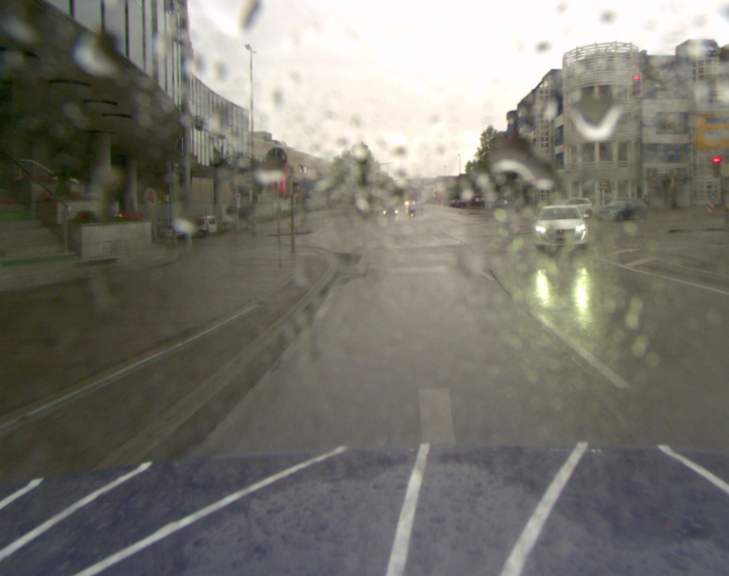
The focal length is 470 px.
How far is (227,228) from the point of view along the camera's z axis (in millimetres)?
44014

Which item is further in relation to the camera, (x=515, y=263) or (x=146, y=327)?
(x=515, y=263)

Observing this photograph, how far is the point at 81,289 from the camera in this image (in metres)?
10.3

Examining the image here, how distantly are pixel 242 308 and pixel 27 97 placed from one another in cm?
1210

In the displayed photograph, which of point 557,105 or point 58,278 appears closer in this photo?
point 58,278

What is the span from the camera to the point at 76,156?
33.0m

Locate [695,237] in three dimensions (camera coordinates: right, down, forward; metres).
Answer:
(11.62, -1.67, 14.79)

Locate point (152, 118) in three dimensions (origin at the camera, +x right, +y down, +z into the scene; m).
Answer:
(-7.90, -6.47, 18.07)

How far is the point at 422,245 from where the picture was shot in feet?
63.1

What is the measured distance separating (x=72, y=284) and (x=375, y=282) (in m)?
6.10

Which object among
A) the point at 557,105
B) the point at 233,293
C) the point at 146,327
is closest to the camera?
the point at 146,327

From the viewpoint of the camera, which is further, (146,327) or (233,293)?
(233,293)

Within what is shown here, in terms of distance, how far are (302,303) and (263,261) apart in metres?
8.24

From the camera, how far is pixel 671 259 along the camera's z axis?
10.7 meters

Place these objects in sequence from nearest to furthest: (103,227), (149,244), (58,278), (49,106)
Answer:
(58,278), (103,227), (149,244), (49,106)

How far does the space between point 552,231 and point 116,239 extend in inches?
492

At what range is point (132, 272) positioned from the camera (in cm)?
1150

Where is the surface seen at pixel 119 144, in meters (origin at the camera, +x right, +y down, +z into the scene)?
(-12.88, -7.81, 26.02)

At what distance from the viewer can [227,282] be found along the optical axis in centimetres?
1086

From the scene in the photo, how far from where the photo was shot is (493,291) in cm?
841

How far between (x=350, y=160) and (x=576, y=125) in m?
29.7

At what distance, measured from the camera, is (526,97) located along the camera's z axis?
218 ft

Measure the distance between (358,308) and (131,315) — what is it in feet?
11.4
